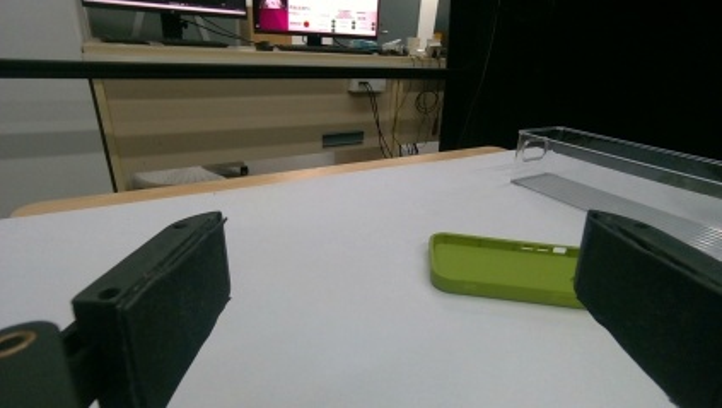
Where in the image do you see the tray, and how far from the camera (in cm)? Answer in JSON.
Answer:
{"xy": [613, 156], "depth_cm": 42.3}

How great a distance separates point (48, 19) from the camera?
3.382ft

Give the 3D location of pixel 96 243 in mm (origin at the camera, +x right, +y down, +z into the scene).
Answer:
(-230, 34, 320)

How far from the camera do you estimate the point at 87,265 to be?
29.0cm

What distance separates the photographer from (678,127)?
938 millimetres

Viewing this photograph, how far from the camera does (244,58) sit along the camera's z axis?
134.4cm

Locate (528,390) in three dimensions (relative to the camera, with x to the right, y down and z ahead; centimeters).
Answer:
(9.2, 10.3, 20.4)

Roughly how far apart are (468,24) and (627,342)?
5.327 ft

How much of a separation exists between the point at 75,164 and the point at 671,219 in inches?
59.65

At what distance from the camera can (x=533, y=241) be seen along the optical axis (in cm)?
36.7

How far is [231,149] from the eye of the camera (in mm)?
1480

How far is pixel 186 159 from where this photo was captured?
1.416 meters

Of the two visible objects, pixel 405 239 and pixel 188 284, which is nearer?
pixel 188 284

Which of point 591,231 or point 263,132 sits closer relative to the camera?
point 591,231

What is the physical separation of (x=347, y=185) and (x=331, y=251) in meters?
0.168

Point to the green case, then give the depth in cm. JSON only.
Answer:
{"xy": [507, 270], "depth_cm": 31.1}

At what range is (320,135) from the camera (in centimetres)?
164.5

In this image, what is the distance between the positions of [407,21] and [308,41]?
0.776m

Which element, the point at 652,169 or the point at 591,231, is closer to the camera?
the point at 591,231
